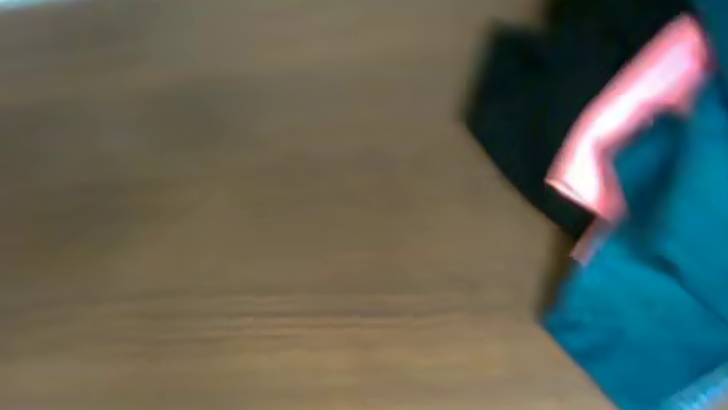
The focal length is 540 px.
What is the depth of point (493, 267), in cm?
45.4
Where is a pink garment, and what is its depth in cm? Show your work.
Location: (632, 104)
Endpoints: (576, 203), (694, 19)
Span in pixels = √((694 - 576)² + (203 - 19)²) = 219 px
Physical span ≈ 16.4 cm
Distance from the camera = focal length × physical span / span in pixels = 540 × 16.4 / 219 = 40.4 cm
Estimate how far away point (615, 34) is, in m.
0.449
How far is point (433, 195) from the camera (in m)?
0.483
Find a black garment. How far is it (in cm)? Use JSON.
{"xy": [548, 77], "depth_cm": 45.5}
